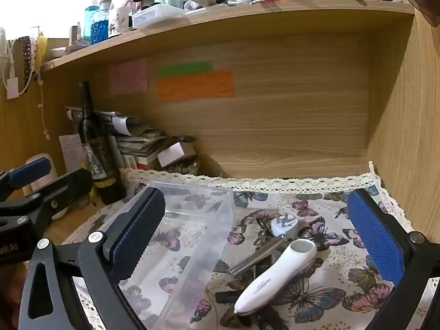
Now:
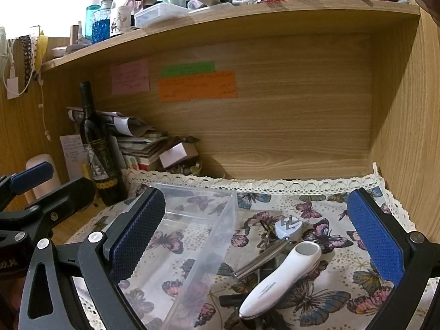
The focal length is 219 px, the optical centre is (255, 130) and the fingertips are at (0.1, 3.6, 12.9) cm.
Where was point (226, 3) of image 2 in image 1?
[221, 4]
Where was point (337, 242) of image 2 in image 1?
[333, 240]
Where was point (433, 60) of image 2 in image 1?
[428, 58]
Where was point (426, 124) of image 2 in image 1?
[421, 121]
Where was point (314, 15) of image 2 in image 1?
[308, 15]
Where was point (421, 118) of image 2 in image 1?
[416, 116]
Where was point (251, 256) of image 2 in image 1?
[247, 253]
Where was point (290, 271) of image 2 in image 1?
[285, 268]
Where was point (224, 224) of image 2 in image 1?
[220, 221]
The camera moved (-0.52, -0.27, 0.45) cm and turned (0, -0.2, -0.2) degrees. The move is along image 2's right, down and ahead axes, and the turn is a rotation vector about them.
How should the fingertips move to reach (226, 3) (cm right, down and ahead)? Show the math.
In image 1: (221, 4)
Lens distortion: too large to triangulate
Depth ≈ 25.1 cm
Right of the camera ≈ -3.8 cm
Down from the camera ≈ -16.7 cm
From the fingertips = (right, down, depth) − fingertips = (-3.8, -16.7, 25.1) − (0.1, 3.6, 12.9) = (-3.9, -20.3, 12.2) cm
Would the fingertips close on that exact spot? no
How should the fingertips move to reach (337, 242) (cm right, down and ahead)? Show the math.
In image 1: (333, 240)
Lens distortion: too large to triangulate
Depth ≈ 29.0 cm
Right of the camera ≈ 12.7 cm
Down from the camera ≈ 17.4 cm
From the fingertips = (right, down, depth) − fingertips = (12.7, 17.4, 29.0) − (0.1, 3.6, 12.9) = (12.6, 13.8, 16.1) cm
Would the fingertips close on that exact spot? no
